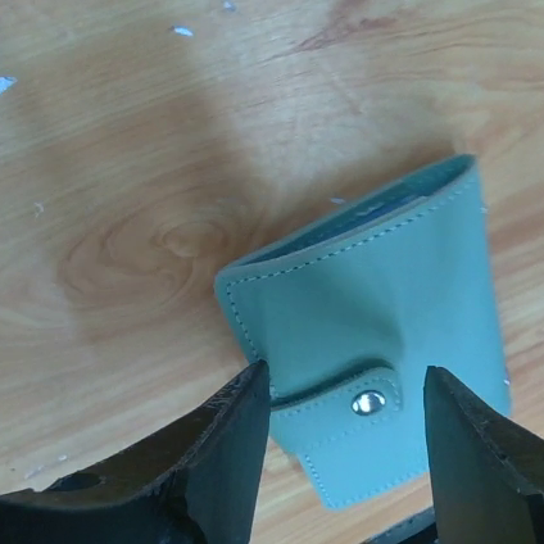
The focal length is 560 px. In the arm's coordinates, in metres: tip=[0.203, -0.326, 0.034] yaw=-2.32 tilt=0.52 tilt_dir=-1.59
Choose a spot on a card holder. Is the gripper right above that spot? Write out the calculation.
Card holder: at (358, 302)
Where the gripper would land: (340, 369)
Offset right in the picture ≈ 0.005 m
Offset up in the picture ≈ 0.021 m
Picture right, in the arm's axes = (cos(yaw), sin(yaw)) = (cos(-2.32), sin(-2.32)) = (-0.681, -0.732)
Picture up, in the arm's axes = (-sin(yaw), cos(yaw)) = (0.732, -0.681)
Move = offset right * picture right + offset up * picture up = 0.005 * (-0.681, -0.732) + 0.021 * (0.732, -0.681) = (0.012, -0.018) m
New position = tip + move = (0.203, -0.326) + (0.012, -0.018) = (0.215, -0.344) m
Length of the move = sqrt(0.012^2 + (-0.018)^2) = 0.022 m
Lined up (within 0.02 m)? 0.022 >= 0.02, so no
